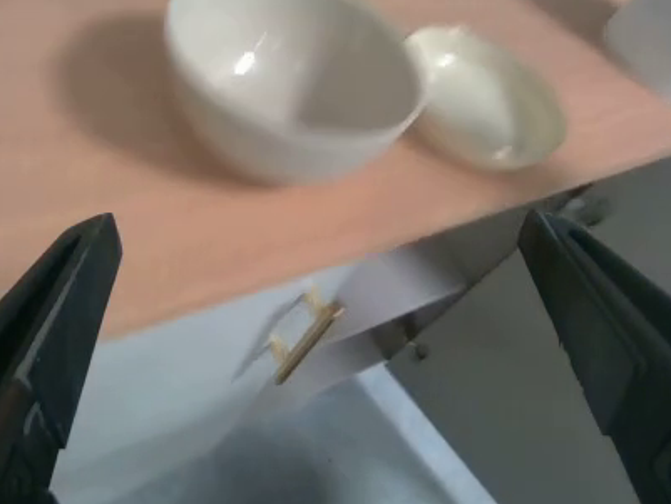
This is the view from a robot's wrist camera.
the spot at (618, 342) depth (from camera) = 0.097 metres
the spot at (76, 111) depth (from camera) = 0.285 metres
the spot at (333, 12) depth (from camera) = 0.336 metres
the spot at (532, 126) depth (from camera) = 0.450 metres
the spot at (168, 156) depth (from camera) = 0.290 metres
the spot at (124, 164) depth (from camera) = 0.275 metres
